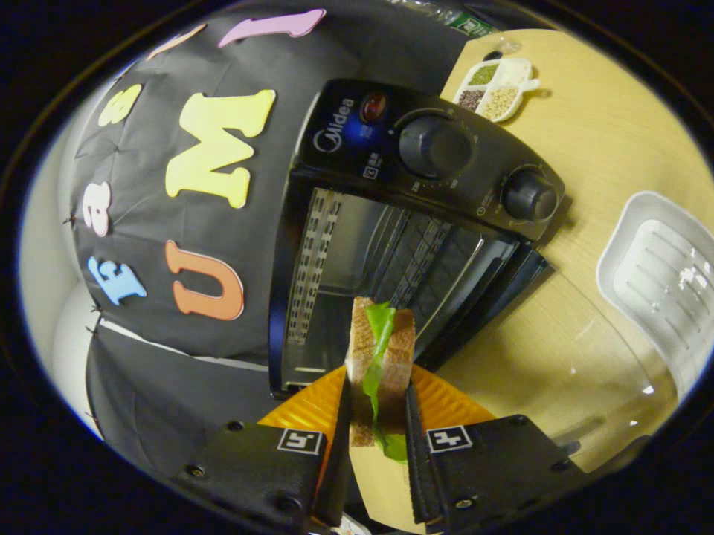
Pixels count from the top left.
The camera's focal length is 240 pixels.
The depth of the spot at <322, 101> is 7.9 cm.
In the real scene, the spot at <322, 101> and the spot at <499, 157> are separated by 9.9 cm, point to point.
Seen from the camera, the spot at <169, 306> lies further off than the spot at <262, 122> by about 25.7 cm.
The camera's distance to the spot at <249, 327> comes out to 78.0 cm.
